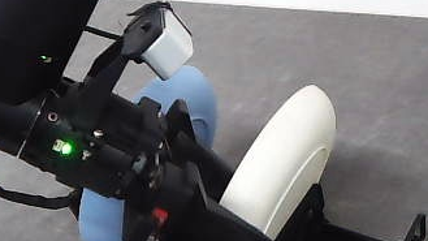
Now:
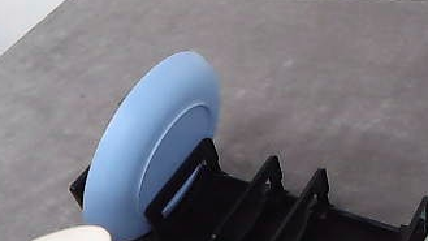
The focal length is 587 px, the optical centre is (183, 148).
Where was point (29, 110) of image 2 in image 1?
hidden
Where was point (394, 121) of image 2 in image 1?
[390, 138]
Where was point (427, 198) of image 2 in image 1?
[421, 216]
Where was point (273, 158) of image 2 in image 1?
hidden
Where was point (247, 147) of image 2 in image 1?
hidden
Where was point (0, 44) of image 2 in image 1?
out of view
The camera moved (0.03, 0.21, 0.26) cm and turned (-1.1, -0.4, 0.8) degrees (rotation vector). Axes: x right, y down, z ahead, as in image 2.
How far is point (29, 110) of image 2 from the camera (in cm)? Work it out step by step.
Same point in image 1: hidden, so can't triangulate
Depth ≈ 88.1 cm
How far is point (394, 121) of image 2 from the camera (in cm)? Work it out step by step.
Same point in image 1: (390, 138)
Lens distortion: small
Without the rotation = (390, 138) rotated by (1.1, 0.4, -0.8) degrees = (394, 124)
Disparity in y = 124 - 121 = 3 px, too small to triangulate
Depth ≈ 62.9 cm
